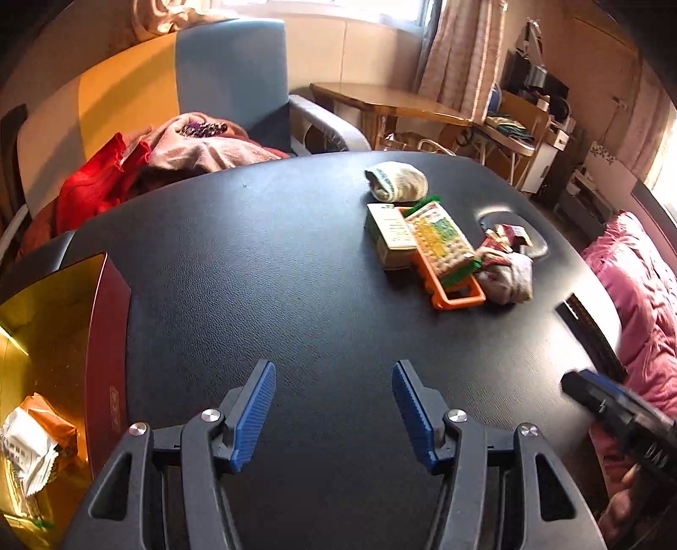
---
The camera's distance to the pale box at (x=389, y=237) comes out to 0.24 meters.
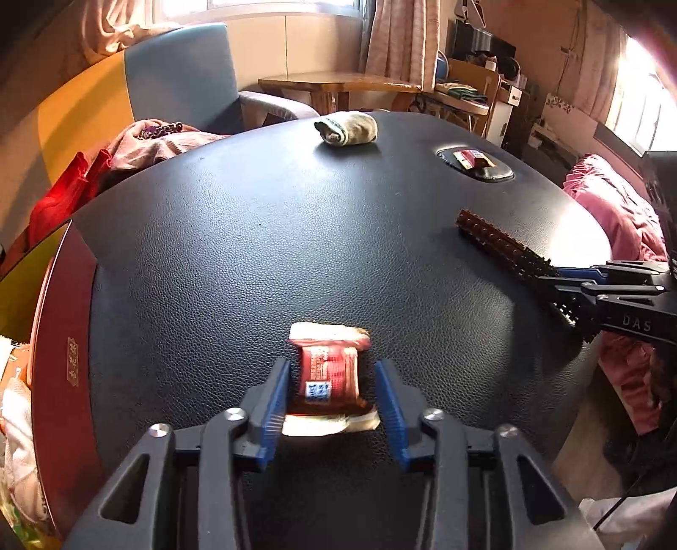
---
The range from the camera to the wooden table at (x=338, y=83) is 0.63 meters.
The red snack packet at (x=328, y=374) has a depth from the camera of 0.11 meters.
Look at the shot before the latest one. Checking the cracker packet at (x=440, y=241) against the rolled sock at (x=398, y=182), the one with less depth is the cracker packet.
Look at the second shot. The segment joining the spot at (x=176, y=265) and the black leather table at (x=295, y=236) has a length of 0.10 meters.
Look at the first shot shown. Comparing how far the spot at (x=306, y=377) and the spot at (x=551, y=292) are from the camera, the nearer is the spot at (x=306, y=377).
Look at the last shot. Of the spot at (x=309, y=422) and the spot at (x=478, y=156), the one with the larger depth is the spot at (x=478, y=156).
